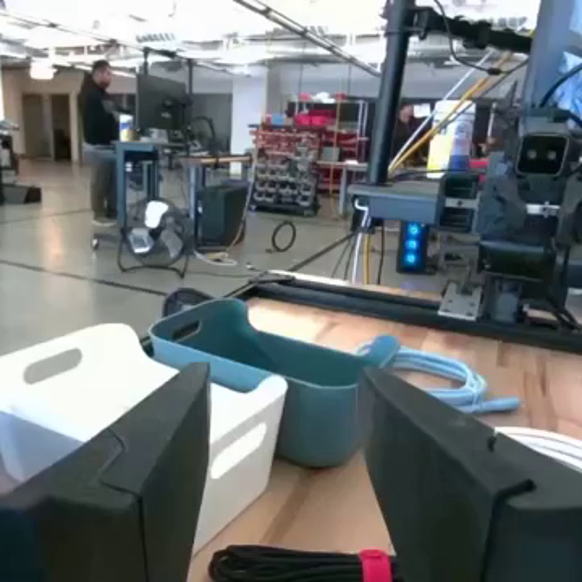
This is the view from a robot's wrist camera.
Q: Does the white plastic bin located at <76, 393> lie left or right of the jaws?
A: left
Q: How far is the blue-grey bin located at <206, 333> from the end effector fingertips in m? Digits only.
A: 0.425
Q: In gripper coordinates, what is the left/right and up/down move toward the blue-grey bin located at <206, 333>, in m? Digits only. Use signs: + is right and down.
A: [-0.043, 0.162]
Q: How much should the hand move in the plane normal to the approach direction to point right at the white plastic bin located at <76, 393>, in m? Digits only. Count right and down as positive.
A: [-0.146, 0.171]
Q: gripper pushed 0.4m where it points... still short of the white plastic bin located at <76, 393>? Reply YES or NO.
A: NO
